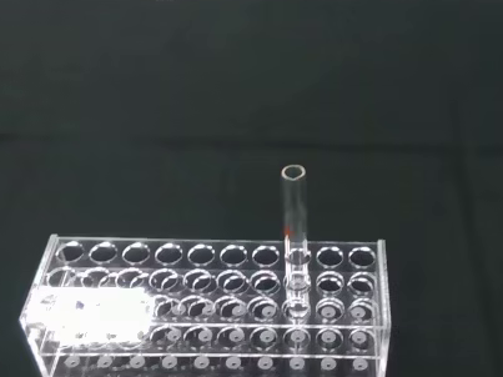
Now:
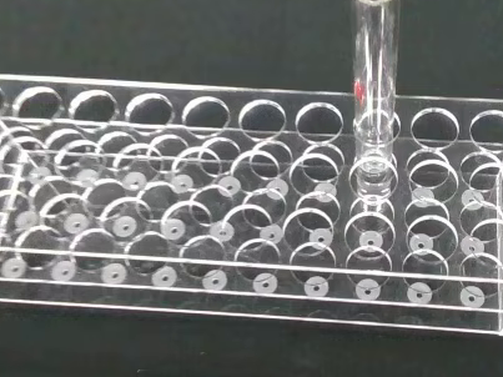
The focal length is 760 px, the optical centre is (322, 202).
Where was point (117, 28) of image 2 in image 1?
[136, 226]
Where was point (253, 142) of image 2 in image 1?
[225, 282]
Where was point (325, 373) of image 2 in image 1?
out of view
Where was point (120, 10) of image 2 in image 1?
[137, 216]
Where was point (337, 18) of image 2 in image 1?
[274, 217]
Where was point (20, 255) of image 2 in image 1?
[77, 351]
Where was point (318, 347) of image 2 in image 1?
out of view
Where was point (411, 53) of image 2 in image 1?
[320, 235]
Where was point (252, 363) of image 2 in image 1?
out of view
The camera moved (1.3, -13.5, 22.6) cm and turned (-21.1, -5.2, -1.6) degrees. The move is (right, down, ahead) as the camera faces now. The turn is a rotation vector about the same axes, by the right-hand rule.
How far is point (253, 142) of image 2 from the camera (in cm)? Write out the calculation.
Same point in image 1: (225, 282)
Lens distortion: small
Corrected for the turn = (225, 282) rotated by (21.1, 5.2, 1.6) degrees = (295, -5)
Disparity in y = -5 − 142 = -147 px
Pixels from centre = -5 − 202 = -207 px
Depth = (focal length × move down − pixels from centre × move ahead) ÷ disparity = (760 × (-13.5) − (-207) × 22.6) ÷ (-147) = (-10260 − (-4678.2)) ÷ (-147) = -5581.8 ÷ (-147) = 38.0 cm
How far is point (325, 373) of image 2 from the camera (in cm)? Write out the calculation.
Same point in image 1: out of view, so can't triangulate
Estimated depth ≈ 34.1 cm
